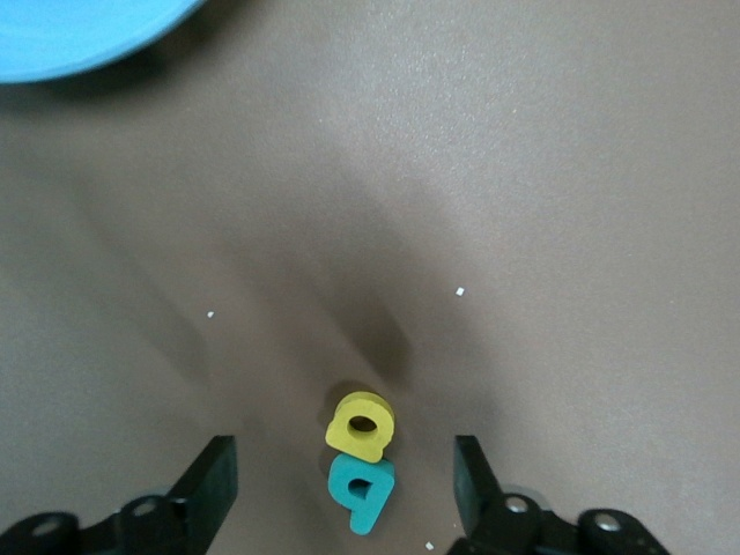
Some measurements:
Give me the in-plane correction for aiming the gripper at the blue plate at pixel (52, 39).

left by 8.9 centimeters / up by 13.9 centimeters

